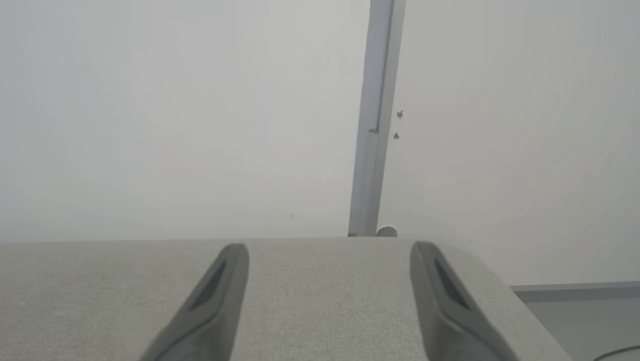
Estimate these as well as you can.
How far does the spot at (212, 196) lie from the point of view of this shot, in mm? approximately 655 millimeters
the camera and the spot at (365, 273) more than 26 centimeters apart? yes
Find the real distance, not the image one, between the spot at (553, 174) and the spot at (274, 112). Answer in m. approximately 0.570 meters
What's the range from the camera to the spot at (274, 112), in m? approximately 0.616 meters
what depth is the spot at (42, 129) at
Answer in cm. approximately 56.0 centimeters
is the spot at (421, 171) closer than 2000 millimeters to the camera yes
